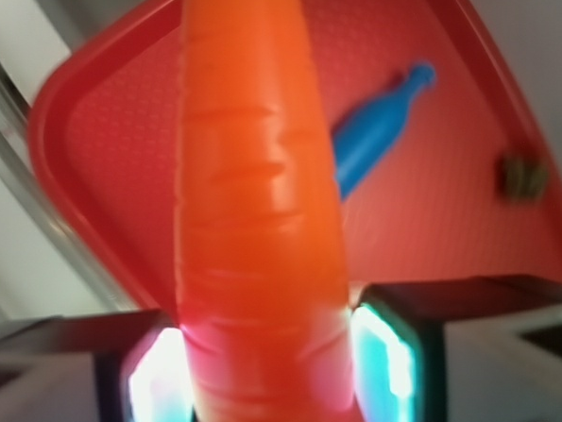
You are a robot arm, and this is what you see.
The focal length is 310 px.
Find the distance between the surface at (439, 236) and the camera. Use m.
~0.230 metres
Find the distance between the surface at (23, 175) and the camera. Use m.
~0.184 metres
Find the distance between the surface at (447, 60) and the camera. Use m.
~0.218 metres
